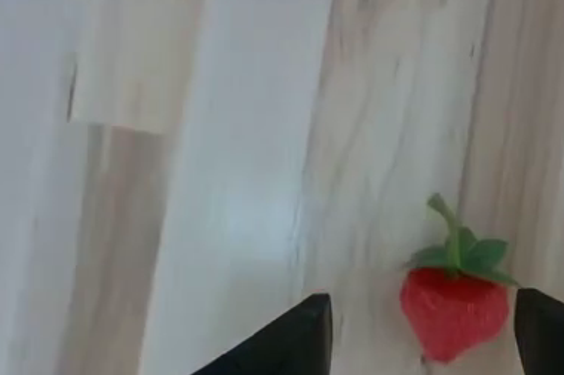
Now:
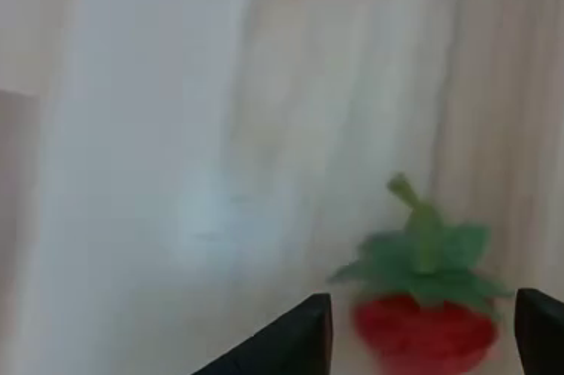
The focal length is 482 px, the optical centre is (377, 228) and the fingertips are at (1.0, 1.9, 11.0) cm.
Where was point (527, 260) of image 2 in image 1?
[535, 260]
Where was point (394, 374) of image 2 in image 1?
[428, 341]
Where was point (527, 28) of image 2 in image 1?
[536, 79]
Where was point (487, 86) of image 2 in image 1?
[504, 124]
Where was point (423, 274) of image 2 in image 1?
[454, 268]
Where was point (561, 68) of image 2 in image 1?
[563, 110]
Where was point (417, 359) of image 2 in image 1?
[448, 329]
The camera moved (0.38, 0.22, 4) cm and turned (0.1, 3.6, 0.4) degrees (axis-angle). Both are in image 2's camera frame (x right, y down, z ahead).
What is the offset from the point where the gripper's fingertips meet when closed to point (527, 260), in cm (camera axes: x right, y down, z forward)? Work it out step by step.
Same point in image 1: (535, 260)
Lens distortion: small
Without the rotation = (535, 260) rotated by (-0.1, -3.6, -0.4) degrees = (502, 259)
Shift in x = 502 − 527 = -25 px
Pixels from centre = 502 − 377 = 125 px
Depth = (focal length × move right − pixels from centre × move ahead) / shift = (482 × 0.38 − 125 × 4) / (-25) = (183.16 − 500) / (-25) = -316.84 / (-25) = 12.7 cm
Right of the camera = (x − centre x) × depth / focal length = (527 − 377) × 12.7 / 482 = 4.0 cm
Down from the camera = (y − centre y) × depth / focal length = (260 − 228) × 12.7 / 482 = 0.8 cm
From the fingertips = (right, down, depth) − fingertips = (4.0, 0.8, 12.7) − (1.0, 1.9, 11.0) = (3.0, -1.1, 1.7) cm
Between the fingers? no
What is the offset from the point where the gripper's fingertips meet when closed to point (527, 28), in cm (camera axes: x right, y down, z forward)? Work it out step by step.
Same point in image 1: (536, 79)
Lens distortion: small
Without the rotation = (536, 79) rotated by (-0.1, -3.6, -0.4) degrees = (502, 82)
Shift in y = 82 − 28 = 54 px
Pixels from centre = 82 − 228 = -146 px
Depth = (focal length × move down − pixels from centre × move ahead) / shift = (482 × 0.22 − (-146) × 4) / 54 = (106.04 − (-584)) / 54 = 690.04 / 54 = 12.8 cm
Right of the camera = (x − centre x) × depth / focal length = (527 − 377) × 12.8 / 482 = 4.0 cm
Down from the camera = (y − centre y) × depth / focal length = (28 − 228) × 12.8 / 482 = -5.3 cm
From the fingertips = (right, down, depth) − fingertips = (4.0, -5.3, 12.8) − (1.0, 1.9, 11.0) = (3.0, -7.2, 1.8) cm
Between the fingers? no
